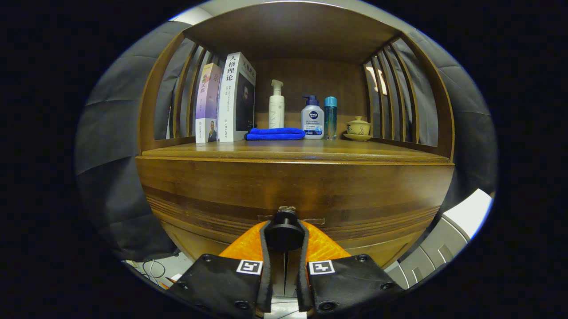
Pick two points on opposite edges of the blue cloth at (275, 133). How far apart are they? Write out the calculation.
Actual size ≈ 13.6 cm
Edges: (246, 134), (305, 133)
Size in pixels = √((305 - 246)² + (134 - 133)²) = 59 px
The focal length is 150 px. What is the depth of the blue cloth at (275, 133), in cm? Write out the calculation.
Depth = focal length · actual size / size in pixels = 150 · 13.6 / 59 = 34.6 cm
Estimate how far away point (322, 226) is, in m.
0.156
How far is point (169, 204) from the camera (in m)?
0.170
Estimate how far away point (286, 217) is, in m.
0.138
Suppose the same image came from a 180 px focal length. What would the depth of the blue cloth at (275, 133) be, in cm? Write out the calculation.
Depth = focal length · actual size / size in pixels = 180 · 13.6 / 59 = 41.5 cm
